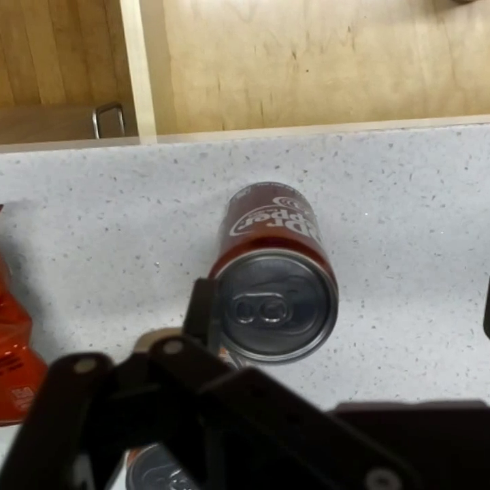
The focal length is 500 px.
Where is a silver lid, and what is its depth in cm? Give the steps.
Pixel: (278, 291)
Edges: (276, 249), (281, 362)
Apparent span = sqrt((281 - 276)^2 + (362 - 249)^2) = 113 px
Physical span: about 4.8 cm
Distance = focal length * physical span / apparent span = 500 * 4.8 / 113 = 21.2 cm
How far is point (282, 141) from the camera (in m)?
0.282
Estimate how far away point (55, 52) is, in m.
1.063
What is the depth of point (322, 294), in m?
0.202
